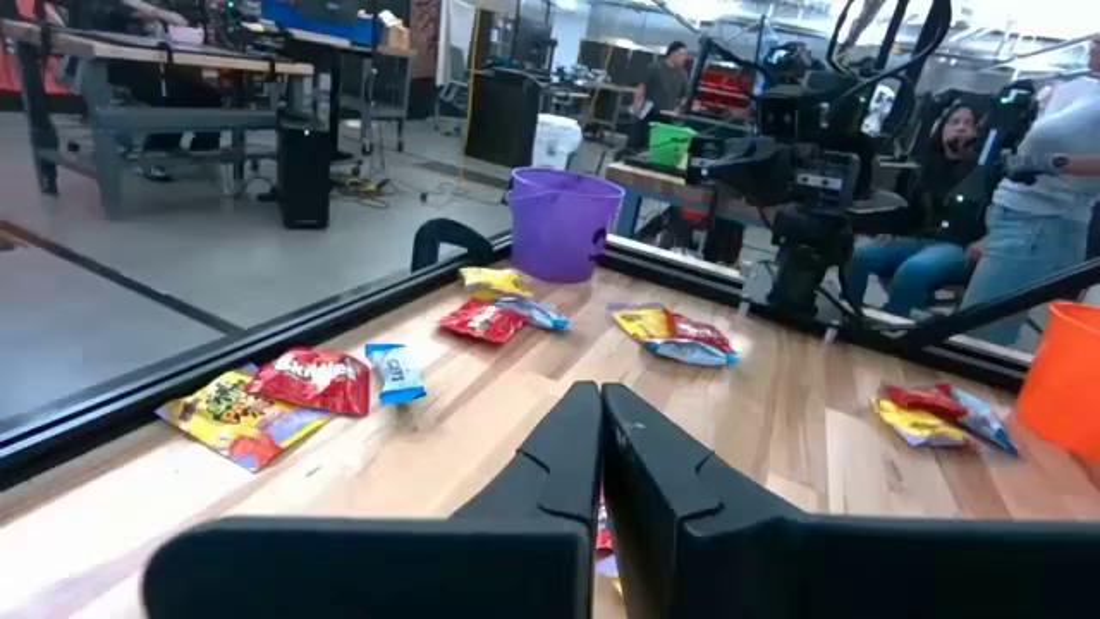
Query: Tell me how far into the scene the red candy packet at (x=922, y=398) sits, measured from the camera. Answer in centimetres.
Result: 53.2
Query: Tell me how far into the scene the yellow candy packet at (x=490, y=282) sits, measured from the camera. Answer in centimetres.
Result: 60.3
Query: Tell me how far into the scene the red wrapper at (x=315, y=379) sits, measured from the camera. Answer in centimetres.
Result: 39.5
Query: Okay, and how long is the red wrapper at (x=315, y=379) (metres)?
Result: 0.073
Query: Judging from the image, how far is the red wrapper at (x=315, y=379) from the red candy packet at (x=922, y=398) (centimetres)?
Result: 54.3
